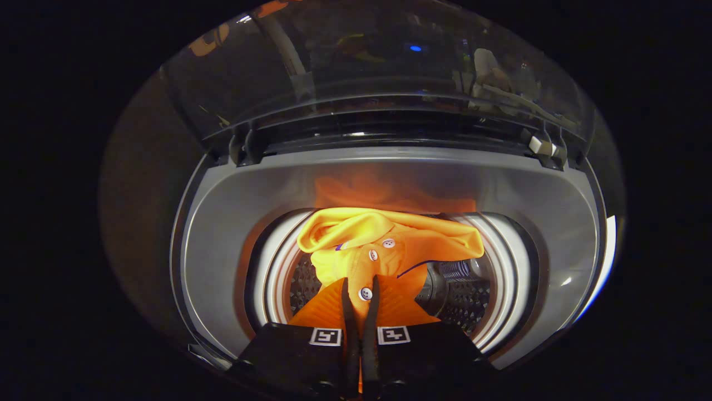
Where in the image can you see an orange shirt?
[384, 239]

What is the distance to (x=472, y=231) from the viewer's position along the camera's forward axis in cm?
15.7

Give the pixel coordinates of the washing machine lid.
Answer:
(356, 72)

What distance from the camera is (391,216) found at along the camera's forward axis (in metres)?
0.17

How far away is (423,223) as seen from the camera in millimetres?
166

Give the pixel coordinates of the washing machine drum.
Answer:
(472, 295)
